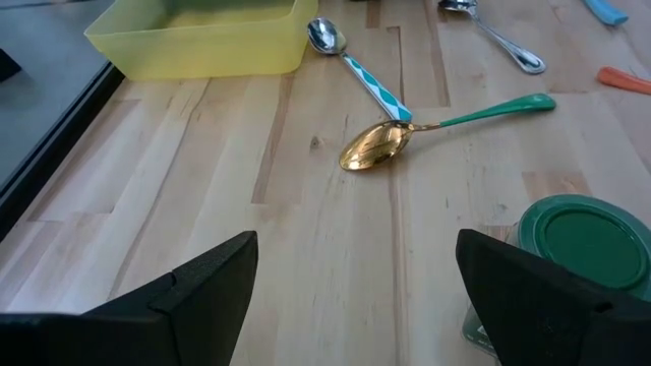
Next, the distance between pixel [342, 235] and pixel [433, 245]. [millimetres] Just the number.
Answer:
66
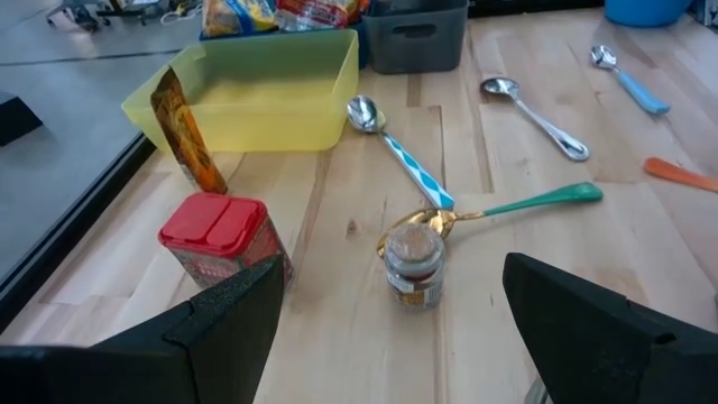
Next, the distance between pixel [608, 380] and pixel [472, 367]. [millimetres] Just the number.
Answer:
177
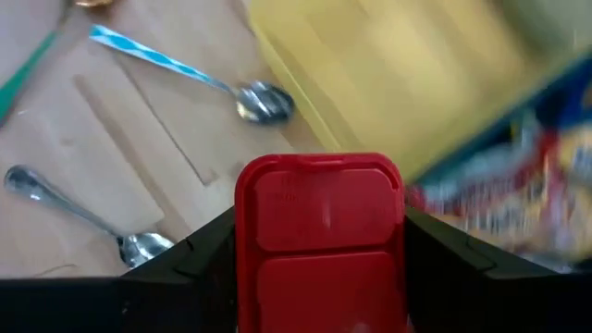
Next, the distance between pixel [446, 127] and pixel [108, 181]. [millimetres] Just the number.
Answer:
329
